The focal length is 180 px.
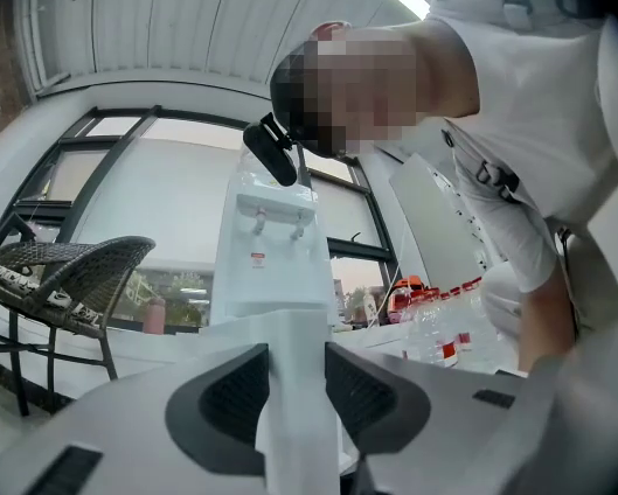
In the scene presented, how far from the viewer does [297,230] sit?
0.479 meters

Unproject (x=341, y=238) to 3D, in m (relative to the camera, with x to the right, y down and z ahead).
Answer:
(0.284, -0.077, 1.519)

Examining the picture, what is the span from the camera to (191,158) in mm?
1240

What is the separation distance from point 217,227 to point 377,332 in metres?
1.161

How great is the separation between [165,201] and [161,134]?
959 mm

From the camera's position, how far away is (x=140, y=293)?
2.305 ft

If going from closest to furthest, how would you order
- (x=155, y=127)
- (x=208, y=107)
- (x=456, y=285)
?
(x=456, y=285) → (x=155, y=127) → (x=208, y=107)

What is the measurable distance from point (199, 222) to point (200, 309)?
0.575m

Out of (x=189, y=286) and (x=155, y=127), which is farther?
(x=155, y=127)

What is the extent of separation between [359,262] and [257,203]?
1281 millimetres

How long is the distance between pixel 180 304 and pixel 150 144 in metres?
1.505

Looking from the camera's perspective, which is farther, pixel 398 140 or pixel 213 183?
pixel 398 140

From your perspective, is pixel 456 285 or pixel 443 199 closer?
pixel 456 285

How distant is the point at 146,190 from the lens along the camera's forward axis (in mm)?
948

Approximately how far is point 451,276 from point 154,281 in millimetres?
1983

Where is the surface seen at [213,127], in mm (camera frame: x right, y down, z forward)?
(-1021, -1341, 1581)

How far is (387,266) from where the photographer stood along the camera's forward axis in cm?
166.4

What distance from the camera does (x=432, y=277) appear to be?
126.9 centimetres

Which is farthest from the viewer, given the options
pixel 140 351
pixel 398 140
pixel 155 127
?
pixel 398 140

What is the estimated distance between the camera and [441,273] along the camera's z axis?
1.217m

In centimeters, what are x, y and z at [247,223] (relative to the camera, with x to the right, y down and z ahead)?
(-16.6, -6.6, 45.7)

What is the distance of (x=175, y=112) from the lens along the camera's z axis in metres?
1.384

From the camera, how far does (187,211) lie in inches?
40.62
